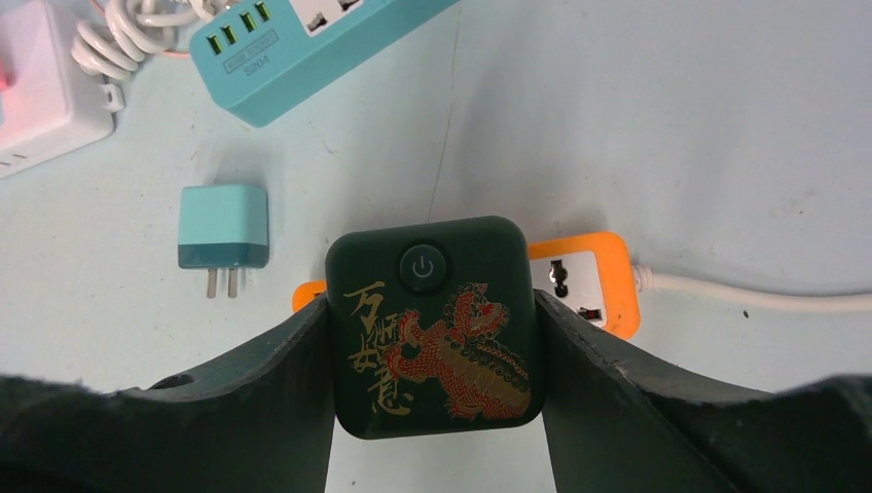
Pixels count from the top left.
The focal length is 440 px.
gripper opening for the dark green cube located at (x=434, y=334) - 5.3 cm
